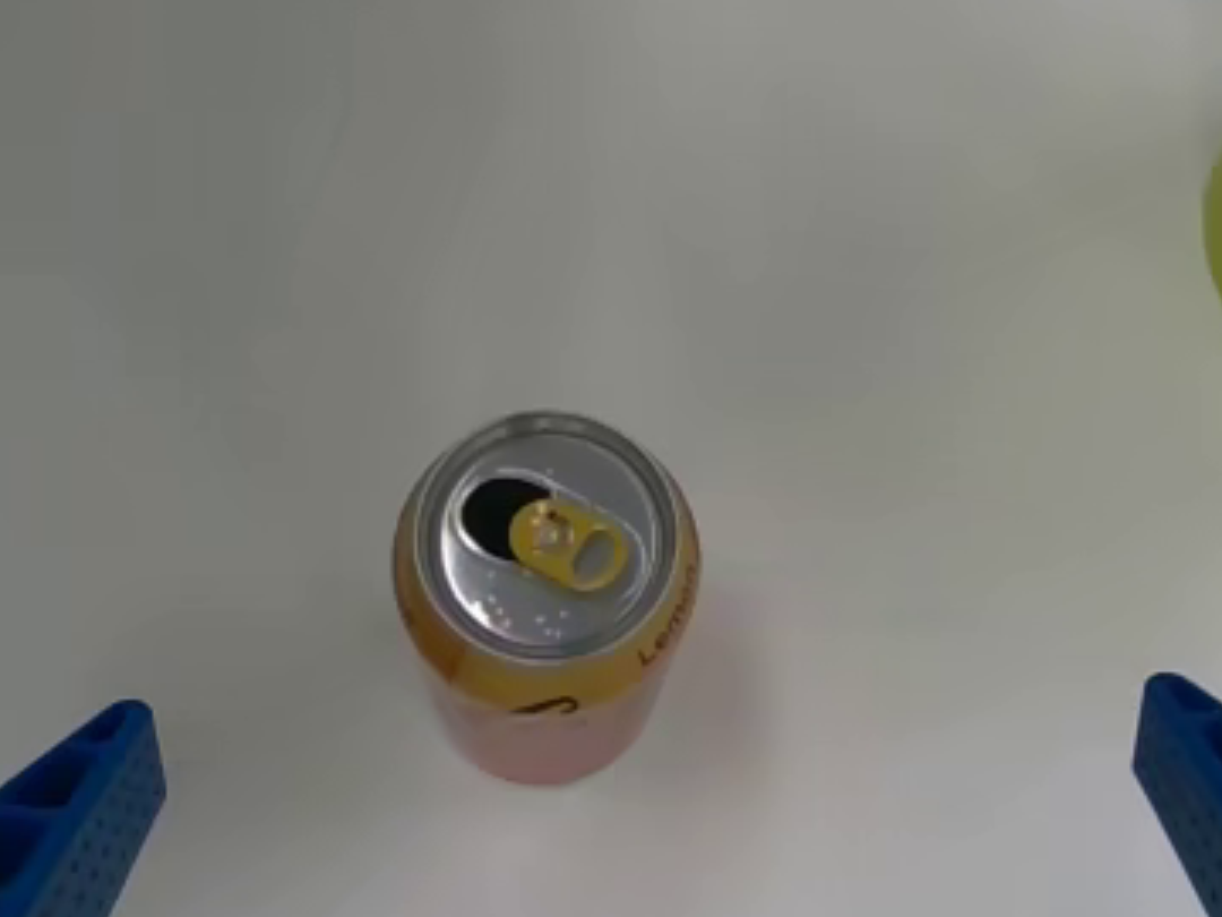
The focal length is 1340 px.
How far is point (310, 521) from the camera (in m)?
0.395
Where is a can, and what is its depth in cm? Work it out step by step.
Location: (548, 596)
Endpoints: (414, 648), (699, 536)
Apparent span = √((699 − 414)² + (648 − 536)²) = 306 px
Physical span ≈ 6.4 cm
Distance from the camera = focal length × physical span ÷ apparent span = 1340 × 6.4 ÷ 306 = 28.0 cm
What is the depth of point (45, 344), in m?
0.411
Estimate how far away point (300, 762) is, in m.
0.362
